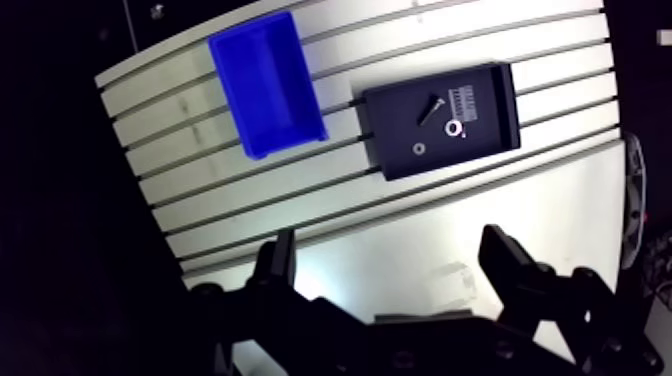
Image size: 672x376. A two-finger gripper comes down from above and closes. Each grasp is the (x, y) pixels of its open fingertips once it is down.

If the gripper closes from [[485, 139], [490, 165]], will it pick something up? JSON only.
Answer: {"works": true}

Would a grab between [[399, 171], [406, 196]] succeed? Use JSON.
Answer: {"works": false, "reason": "off_balance"}

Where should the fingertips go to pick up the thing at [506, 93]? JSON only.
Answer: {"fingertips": [[484, 108], [524, 106]]}

